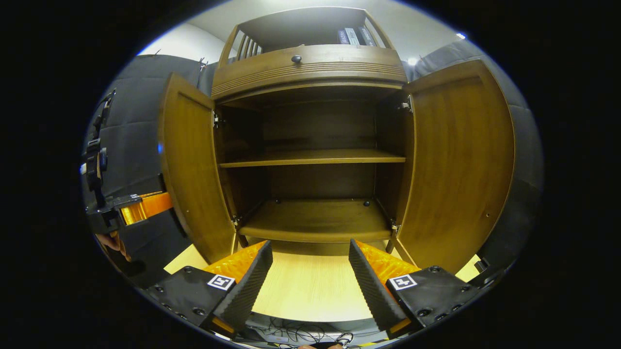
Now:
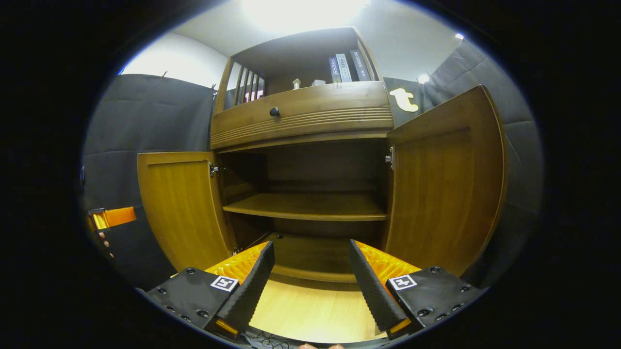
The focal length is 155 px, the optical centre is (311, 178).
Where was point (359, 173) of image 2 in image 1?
[359, 132]
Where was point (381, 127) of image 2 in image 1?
[397, 80]
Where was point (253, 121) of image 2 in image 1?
[268, 68]
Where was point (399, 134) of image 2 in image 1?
[414, 84]
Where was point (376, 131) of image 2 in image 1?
[392, 83]
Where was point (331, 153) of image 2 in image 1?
[332, 112]
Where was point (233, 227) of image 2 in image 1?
[232, 189]
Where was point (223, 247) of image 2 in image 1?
[221, 214]
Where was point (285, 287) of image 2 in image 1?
[295, 255]
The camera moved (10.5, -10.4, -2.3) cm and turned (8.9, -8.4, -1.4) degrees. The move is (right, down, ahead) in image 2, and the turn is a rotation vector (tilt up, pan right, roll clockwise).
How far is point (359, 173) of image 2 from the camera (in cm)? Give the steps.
Match in image 1: (359, 132)
Lens distortion: too large to triangulate
Depth by eye ≈ 65.2 cm
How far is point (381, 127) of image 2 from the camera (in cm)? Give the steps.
Match in image 1: (397, 80)
Lens distortion: too large to triangulate
Depth by eye ≈ 30.2 cm
